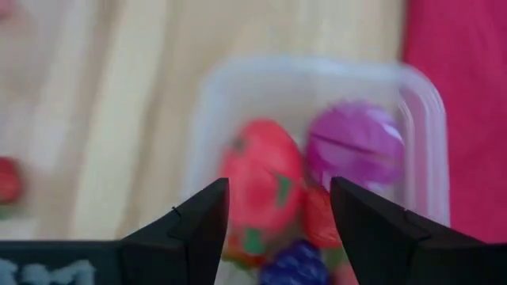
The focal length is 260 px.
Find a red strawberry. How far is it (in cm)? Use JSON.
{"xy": [9, 175], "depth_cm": 17.5}
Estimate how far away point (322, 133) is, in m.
0.141
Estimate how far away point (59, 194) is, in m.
0.183
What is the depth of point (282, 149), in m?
0.136
